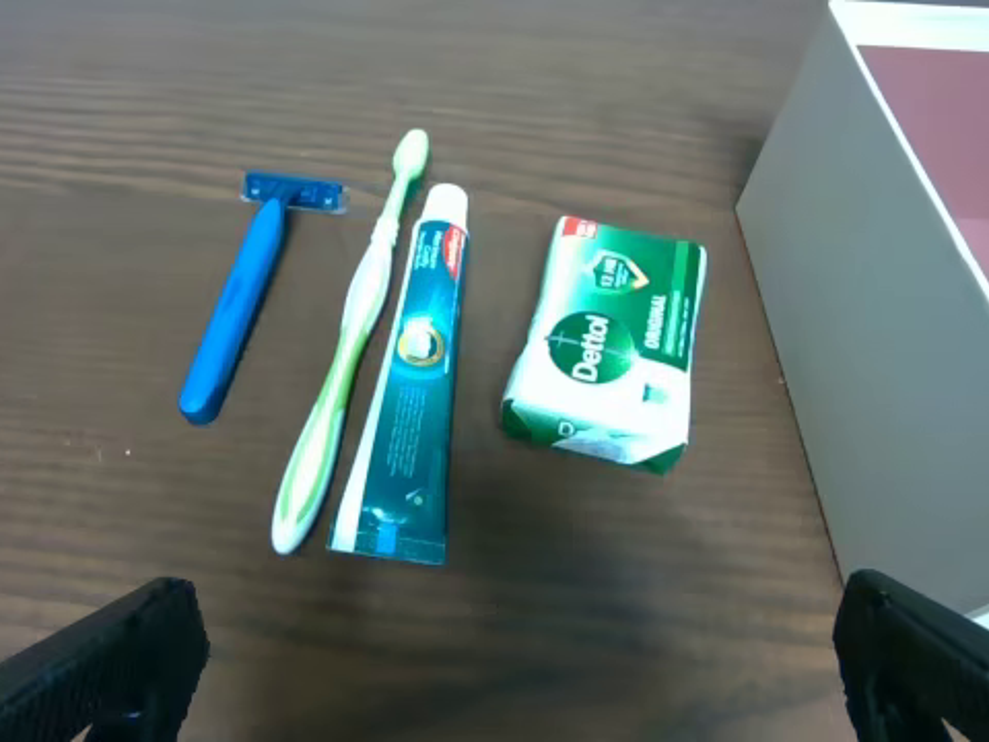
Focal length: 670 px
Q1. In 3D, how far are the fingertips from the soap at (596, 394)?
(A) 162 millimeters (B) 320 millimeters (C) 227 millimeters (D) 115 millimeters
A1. D

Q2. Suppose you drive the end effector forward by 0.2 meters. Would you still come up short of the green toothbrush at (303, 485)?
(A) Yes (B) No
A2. B

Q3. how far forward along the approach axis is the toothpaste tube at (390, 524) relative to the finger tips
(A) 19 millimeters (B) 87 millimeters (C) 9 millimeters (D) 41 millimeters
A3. B

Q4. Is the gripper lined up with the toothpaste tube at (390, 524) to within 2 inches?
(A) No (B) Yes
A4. A

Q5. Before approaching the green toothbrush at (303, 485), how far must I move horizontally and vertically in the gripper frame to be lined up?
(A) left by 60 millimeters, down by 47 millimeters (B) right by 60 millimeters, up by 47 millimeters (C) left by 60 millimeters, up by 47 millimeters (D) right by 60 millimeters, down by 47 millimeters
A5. A

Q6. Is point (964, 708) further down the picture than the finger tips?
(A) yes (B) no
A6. A

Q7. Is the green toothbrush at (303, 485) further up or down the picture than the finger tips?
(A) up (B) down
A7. A

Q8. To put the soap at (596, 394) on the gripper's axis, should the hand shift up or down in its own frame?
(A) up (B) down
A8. B

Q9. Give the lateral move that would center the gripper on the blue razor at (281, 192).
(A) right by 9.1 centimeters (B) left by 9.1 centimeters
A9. B

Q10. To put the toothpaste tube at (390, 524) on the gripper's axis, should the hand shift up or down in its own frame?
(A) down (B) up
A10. A

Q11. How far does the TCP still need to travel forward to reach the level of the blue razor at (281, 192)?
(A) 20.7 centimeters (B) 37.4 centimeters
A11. A

